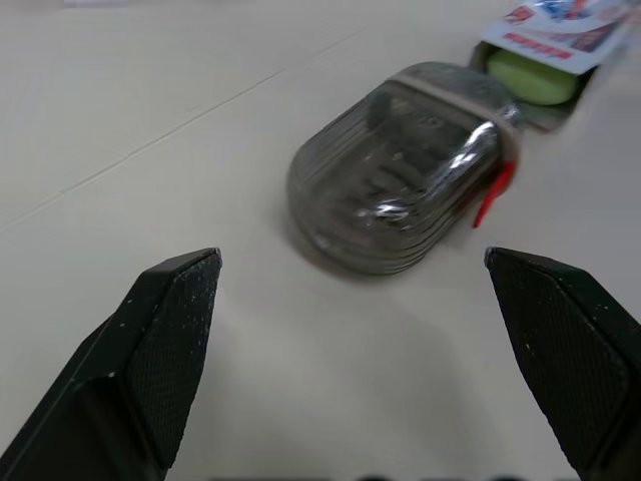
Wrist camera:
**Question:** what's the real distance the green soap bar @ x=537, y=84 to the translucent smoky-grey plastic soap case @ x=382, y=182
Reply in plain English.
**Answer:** Around 14.1 centimeters.

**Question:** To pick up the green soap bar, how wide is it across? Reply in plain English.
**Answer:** About 2.1 centimeters, judging by the image.

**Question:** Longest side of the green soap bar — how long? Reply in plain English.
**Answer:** About 4.9 centimeters, I think.

